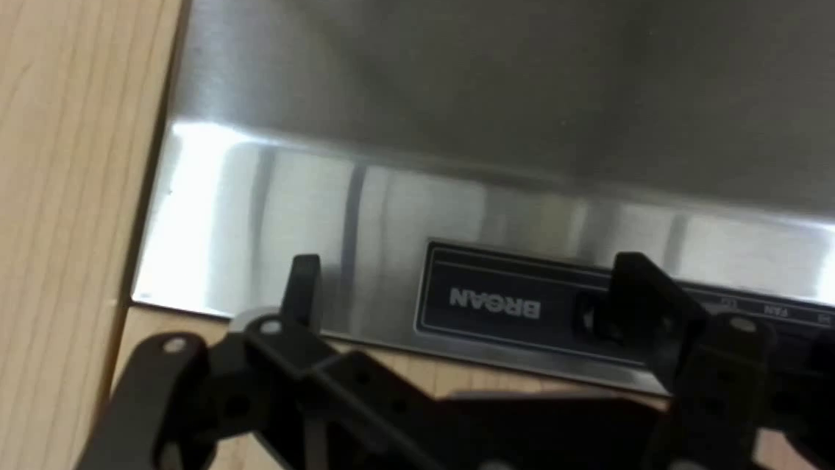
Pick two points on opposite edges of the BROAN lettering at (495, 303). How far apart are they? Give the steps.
Real span ≈ 3.0 cm
Endpoints: (449, 295), (540, 311)
Span in the image = √((540 - 449)² + (311 - 295)²) = 92 px
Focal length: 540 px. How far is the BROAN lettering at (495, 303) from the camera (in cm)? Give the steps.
Depth = focal length · real span / span in the image = 540 · 3.0 / 92 = 17.6 cm
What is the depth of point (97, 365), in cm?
18.0
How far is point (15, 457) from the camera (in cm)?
17.7
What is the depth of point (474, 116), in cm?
18.2
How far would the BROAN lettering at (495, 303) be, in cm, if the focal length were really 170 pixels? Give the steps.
Depth = focal length · real span / span in the image = 170 · 3.0 / 92 = 5.5 cm
